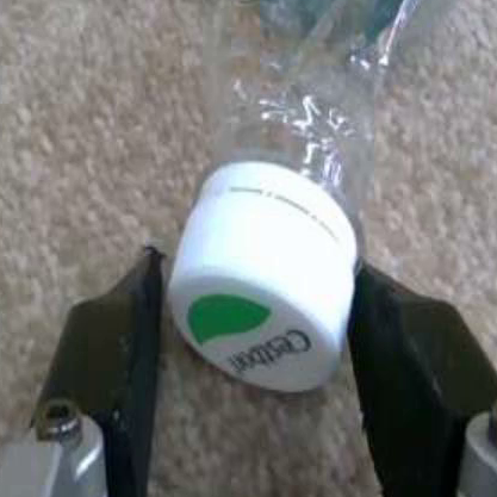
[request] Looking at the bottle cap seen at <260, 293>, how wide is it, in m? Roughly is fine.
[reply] roughly 0.03 meters
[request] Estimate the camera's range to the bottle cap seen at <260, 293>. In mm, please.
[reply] roughly 96 millimeters
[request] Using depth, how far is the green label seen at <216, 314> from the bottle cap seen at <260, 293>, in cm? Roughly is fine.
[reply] roughly 1 centimeter
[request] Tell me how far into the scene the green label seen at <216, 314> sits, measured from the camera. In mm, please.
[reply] roughly 103 millimeters
